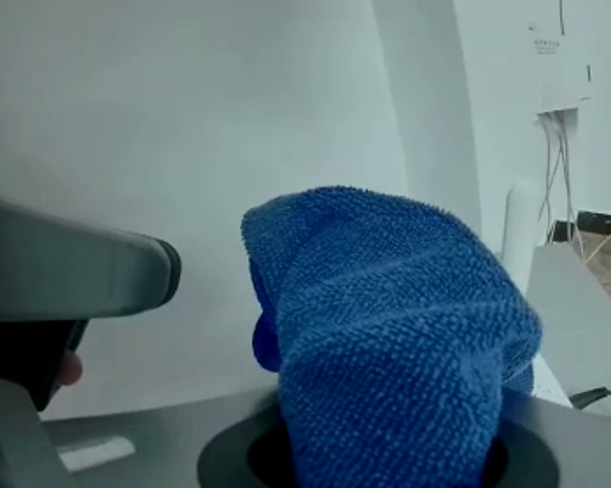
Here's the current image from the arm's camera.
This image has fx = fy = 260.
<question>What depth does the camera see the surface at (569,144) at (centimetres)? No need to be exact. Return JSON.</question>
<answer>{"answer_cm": 46}</answer>
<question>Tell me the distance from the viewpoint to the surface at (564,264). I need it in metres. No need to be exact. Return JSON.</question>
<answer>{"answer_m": 0.17}</answer>
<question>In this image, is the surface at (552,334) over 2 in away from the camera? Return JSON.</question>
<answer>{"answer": true}</answer>
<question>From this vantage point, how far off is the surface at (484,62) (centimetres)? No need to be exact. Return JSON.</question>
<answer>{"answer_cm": 23}</answer>
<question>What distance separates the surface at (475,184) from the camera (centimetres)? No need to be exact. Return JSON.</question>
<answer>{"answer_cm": 26}</answer>
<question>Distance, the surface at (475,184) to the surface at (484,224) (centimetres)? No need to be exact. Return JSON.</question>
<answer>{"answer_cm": 6}</answer>
